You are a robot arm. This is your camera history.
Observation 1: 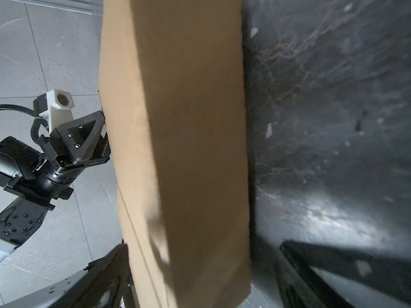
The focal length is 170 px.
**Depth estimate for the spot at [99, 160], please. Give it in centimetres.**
32.8

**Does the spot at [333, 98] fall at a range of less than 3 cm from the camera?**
no

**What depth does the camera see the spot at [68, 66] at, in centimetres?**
60.0

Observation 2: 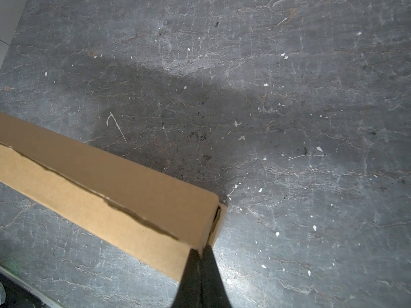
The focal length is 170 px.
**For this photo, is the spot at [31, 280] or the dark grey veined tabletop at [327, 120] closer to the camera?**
dark grey veined tabletop at [327, 120]

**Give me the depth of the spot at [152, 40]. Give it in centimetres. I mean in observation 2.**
33.7

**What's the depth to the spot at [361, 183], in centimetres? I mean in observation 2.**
24.1

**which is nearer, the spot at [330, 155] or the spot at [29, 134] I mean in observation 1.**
spot at [330, 155]

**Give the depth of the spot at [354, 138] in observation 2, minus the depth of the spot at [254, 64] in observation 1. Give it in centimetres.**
16.3

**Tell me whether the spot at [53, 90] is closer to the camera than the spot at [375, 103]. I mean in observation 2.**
no

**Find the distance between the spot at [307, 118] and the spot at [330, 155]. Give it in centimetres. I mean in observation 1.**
1.6

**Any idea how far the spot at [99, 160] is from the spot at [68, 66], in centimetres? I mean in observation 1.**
49.3

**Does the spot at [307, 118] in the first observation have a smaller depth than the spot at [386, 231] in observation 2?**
yes

